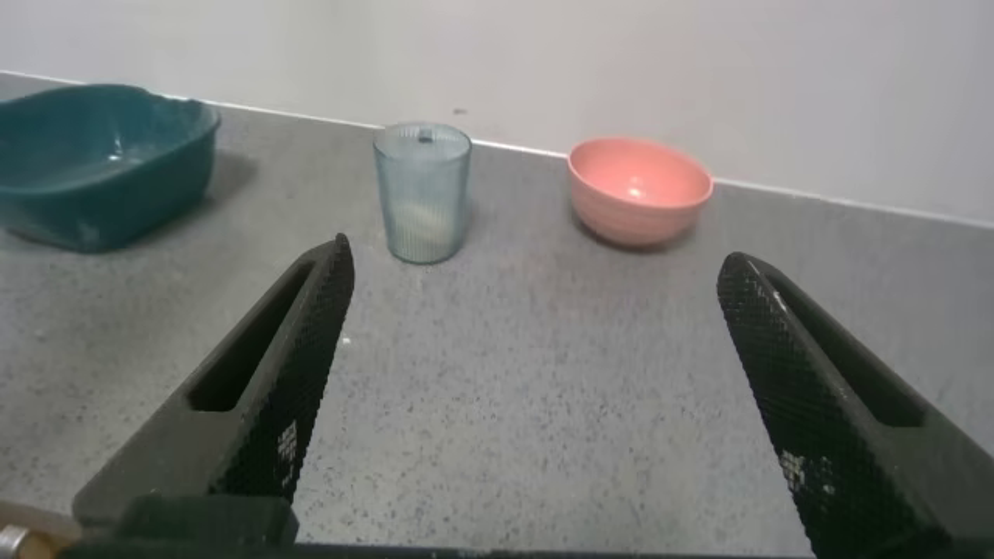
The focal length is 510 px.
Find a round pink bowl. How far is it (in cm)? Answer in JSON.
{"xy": [640, 185], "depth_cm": 56.8}
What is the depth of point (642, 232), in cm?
48.3
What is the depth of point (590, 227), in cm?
52.1
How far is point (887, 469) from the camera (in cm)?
6.8
